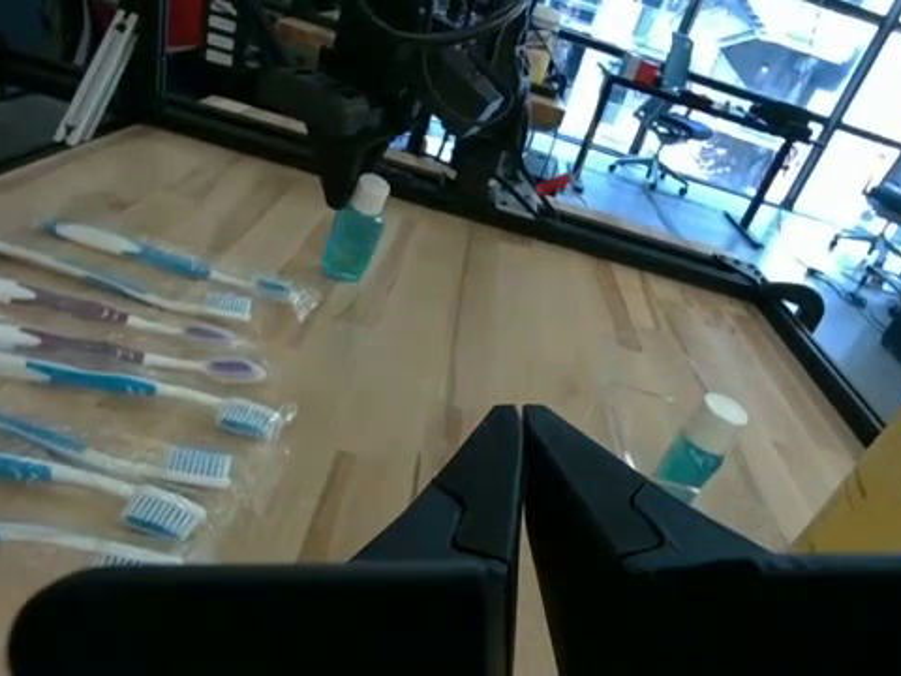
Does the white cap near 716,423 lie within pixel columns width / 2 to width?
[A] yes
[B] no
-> [A]
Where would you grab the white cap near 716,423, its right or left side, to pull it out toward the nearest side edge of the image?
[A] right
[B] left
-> [A]
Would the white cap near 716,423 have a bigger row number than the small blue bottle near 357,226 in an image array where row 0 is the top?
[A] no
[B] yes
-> [B]
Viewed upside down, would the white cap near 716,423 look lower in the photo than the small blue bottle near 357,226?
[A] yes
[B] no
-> [B]
